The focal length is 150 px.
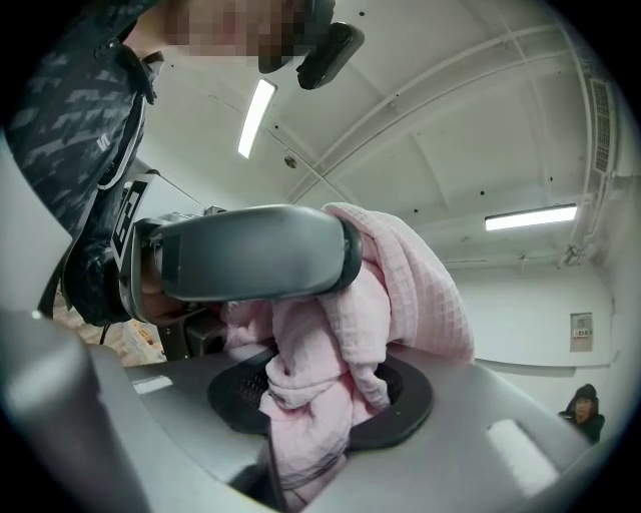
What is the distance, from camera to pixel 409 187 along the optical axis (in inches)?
78.46

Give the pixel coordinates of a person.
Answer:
(584, 409)

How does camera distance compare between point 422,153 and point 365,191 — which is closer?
point 422,153

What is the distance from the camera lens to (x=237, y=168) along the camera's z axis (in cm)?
270.5

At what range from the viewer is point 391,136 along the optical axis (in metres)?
1.39

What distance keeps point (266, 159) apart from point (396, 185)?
2469mm

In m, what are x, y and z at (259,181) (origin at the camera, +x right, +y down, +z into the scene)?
(-1.329, -1.726, 3.017)

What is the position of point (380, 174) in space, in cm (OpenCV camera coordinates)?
(91.7, -129.5, 204.7)

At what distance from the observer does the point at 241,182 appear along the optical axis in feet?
9.19

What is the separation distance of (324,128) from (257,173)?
6.146 ft

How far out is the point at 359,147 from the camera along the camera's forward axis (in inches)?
67.39

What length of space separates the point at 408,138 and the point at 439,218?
1.30 meters

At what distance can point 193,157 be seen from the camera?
2102 mm

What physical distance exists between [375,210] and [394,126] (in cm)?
156.2

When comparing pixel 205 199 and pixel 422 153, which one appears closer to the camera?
pixel 422 153

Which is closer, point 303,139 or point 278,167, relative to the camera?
point 303,139

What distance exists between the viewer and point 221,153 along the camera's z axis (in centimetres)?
243.6

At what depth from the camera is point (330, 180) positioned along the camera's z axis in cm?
238.6
